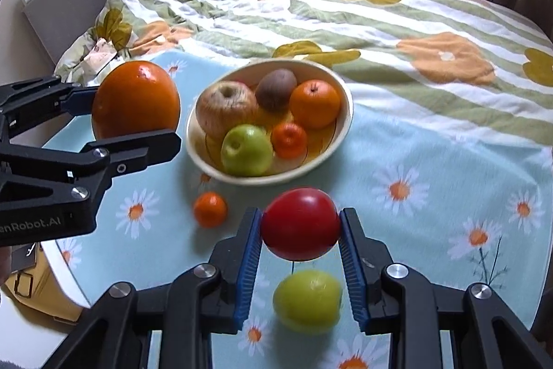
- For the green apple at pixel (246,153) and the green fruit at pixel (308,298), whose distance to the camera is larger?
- the green apple
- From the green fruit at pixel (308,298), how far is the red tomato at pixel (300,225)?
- roughly 106 mm
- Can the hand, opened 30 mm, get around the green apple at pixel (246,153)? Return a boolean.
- false
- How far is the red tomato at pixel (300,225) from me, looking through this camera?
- roughly 108 mm
